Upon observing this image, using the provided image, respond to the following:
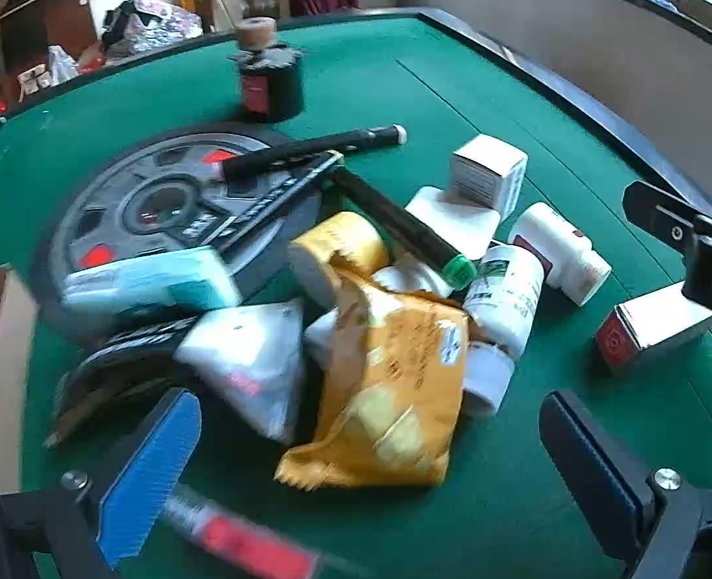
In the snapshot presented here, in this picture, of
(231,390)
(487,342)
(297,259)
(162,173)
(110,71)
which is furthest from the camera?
(110,71)

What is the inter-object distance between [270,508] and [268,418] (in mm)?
45

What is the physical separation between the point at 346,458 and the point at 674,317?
0.18m

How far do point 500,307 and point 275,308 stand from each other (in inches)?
3.79

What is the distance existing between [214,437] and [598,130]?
16.45 inches

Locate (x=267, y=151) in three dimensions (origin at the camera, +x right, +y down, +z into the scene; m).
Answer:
(-0.065, -0.100, 0.278)

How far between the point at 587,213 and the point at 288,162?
22.3 centimetres

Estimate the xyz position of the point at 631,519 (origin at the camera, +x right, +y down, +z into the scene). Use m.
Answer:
(0.051, 0.044, 0.054)

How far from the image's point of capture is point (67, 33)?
1368mm

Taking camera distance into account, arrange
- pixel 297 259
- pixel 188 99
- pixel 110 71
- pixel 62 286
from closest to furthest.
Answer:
pixel 297 259, pixel 62 286, pixel 188 99, pixel 110 71

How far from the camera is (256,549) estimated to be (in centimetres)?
13.2

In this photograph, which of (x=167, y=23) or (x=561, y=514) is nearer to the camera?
(x=561, y=514)

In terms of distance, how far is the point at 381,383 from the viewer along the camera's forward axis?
133 mm

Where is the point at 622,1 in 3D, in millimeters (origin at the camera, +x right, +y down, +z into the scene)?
(731, -789, 715)

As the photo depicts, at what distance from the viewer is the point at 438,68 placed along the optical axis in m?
0.41

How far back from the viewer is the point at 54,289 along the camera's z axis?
0.22 meters

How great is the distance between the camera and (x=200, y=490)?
15.0 centimetres

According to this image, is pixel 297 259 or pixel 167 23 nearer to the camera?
pixel 297 259

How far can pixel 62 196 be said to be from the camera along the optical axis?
0.921 feet

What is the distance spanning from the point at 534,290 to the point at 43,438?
26.7 cm

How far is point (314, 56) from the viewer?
0.44 meters

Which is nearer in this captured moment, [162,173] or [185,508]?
[185,508]

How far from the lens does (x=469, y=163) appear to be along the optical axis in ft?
0.71
